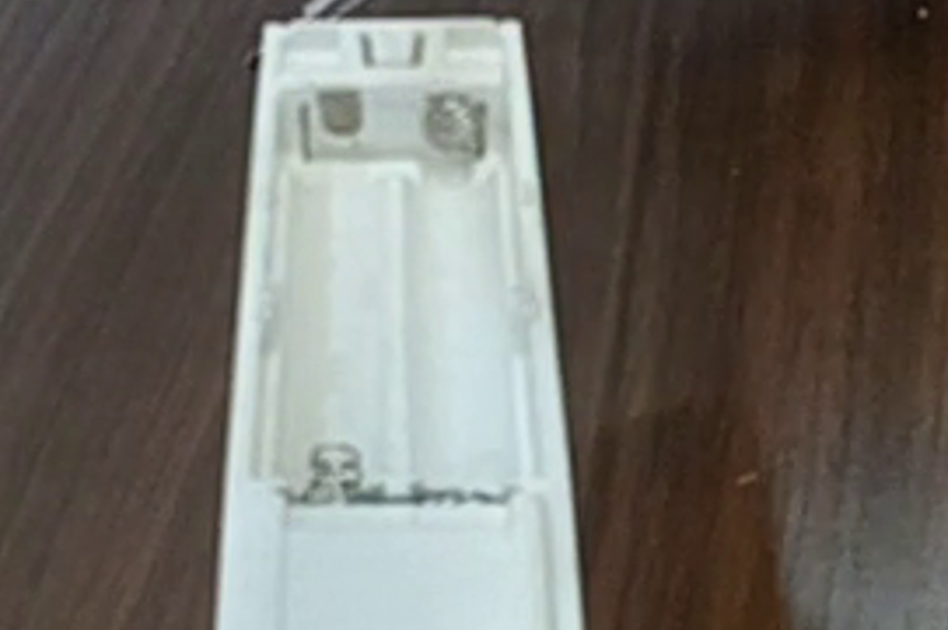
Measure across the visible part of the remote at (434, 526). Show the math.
Actual size ≈ 2.9 cm
Edges: (222, 526), (575, 526)
Size in pixels = 575 - 222 = 353 px
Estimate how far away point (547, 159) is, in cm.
22.5
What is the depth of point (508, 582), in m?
0.09
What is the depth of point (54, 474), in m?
0.25
